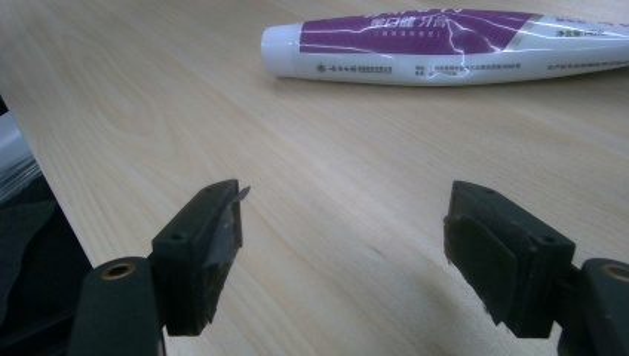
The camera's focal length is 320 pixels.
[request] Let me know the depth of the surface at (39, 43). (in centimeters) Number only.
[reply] 27.7
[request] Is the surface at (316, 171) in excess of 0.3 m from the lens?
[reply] nope
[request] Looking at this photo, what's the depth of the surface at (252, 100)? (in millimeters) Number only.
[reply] 193
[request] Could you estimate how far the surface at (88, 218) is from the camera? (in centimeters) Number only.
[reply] 17.2
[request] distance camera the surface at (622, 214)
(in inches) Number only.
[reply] 4.9
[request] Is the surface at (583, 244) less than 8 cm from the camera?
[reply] nope
